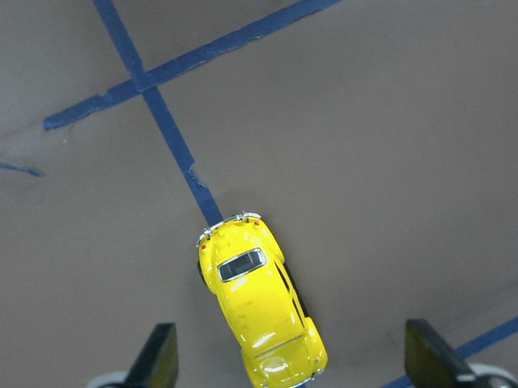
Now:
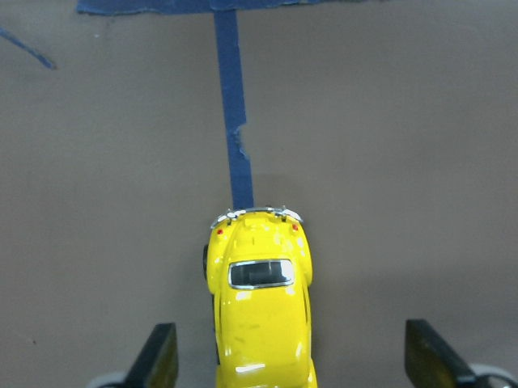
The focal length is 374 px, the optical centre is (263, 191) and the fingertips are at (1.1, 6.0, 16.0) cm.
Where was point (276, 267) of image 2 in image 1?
[253, 257]
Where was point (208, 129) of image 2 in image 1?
[168, 177]
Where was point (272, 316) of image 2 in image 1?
[259, 291]
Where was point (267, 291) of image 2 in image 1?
[249, 275]
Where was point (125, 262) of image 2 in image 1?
[143, 296]
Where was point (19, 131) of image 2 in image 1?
[33, 229]
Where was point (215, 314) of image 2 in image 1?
[222, 308]
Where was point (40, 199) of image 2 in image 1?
[64, 273]
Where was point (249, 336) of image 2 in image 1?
[247, 311]
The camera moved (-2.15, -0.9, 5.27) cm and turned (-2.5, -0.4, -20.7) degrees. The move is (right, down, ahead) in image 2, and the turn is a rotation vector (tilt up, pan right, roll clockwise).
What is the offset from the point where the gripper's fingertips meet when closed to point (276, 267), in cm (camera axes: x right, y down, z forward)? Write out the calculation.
Same point in image 1: (253, 257)
Lens distortion: small
With the camera's turn undone = (253, 257) rotated by (2.5, 0.4, 20.7) degrees = (236, 233)
Disparity in x = 236 - 276 = -40 px
Pixels from centre = 236 - 263 = -27 px
Depth = (focal length * move right - pixels from centre * move ahead) / disparity = (374 * (-2.15) - (-27) * 5.27) / (-40) = (-804.1 - (-142.29)) / (-40) = -661.81 / (-40) = 16.5 cm
Right of the camera = (x - centre x) * depth / focal length = (276 - 263) * 16.5 / 374 = 0.6 cm
Down from the camera = (y - centre y) * depth / focal length = (267 - 191) * 16.5 / 374 = 3.4 cm
Offset = (right, down, depth) - fingertips = (0.6, 3.4, 16.5) - (1.1, 6.0, 16.0) = (-0.5, -2.6, 0.5) cm
If I closed now, would that point be between the fingertips? no
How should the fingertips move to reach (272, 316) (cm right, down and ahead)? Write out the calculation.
Same point in image 1: (259, 291)
Lens distortion: small
With the camera's turn undone = (259, 291) rotated by (2.5, 0.4, 20.7) degrees = (230, 267)
Disparity in y = 267 - 316 = -49 px
Pixels from centre = 267 - 191 = 76 px
Depth = (focal length * move down - pixels from centre * move ahead) / disparity = (374 * (-0.9) - 76 * 5.27) / (-49) = (-336.6 - 400.52) / (-49) = -737.12 / (-49) = 15.0 cm
Right of the camera = (x - centre x) * depth / focal length = (272 - 263) * 15.0 / 374 = 0.4 cm
Down from the camera = (y - centre y) * depth / focal length = (316 - 191) * 15.0 / 374 = 5.0 cm
Offset = (right, down, depth) - fingertips = (0.4, 5.0, 15.0) - (1.1, 6.0, 16.0) = (-0.7, -1.0, -1.0) cm
If I closed now, would that point be between the fingertips? maybe
